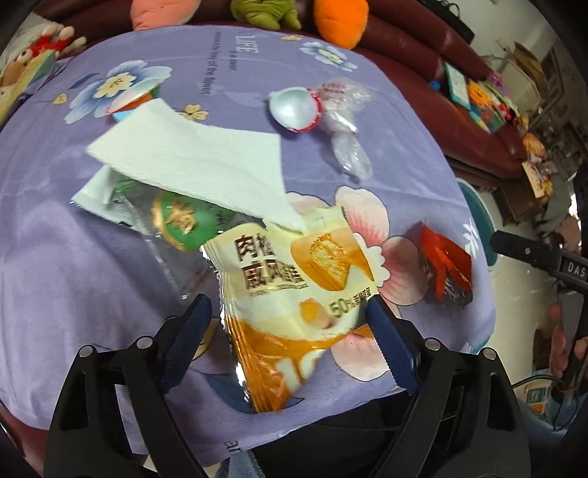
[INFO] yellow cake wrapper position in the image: (294,290)
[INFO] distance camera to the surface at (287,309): 9.6 centimeters.
